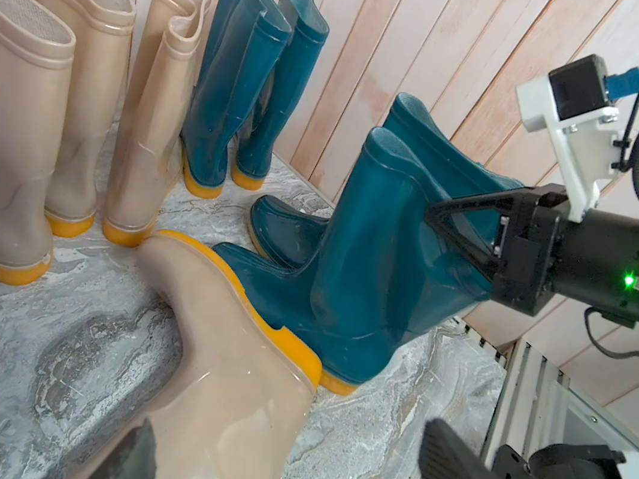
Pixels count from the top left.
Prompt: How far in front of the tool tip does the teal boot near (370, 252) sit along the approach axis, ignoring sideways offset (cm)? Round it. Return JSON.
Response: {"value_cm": 25}

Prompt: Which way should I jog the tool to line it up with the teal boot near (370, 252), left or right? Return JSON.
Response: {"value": "right"}

